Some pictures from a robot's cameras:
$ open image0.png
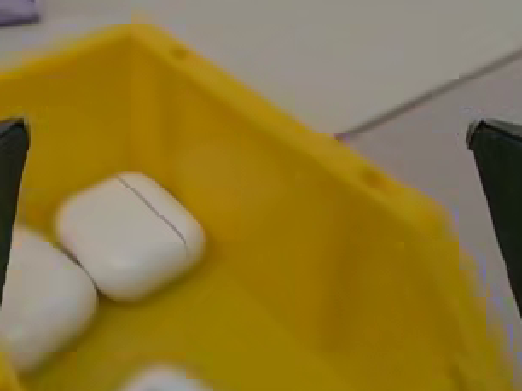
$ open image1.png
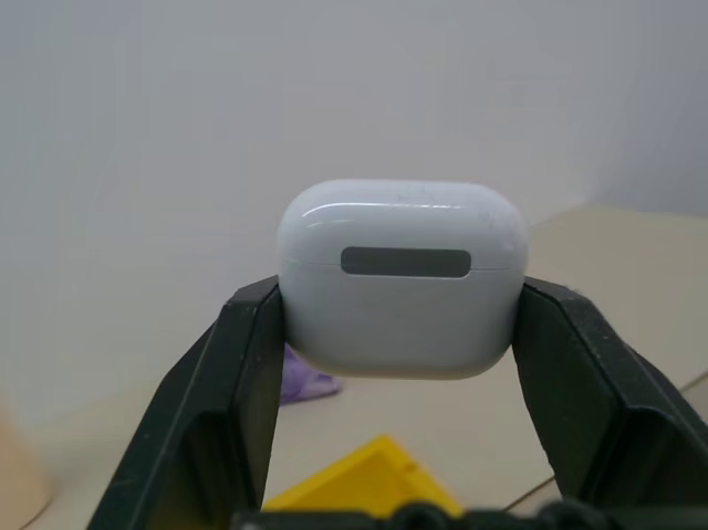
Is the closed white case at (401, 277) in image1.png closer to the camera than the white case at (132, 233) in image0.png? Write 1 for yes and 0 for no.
1
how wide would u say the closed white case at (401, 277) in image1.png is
about 0.048 m
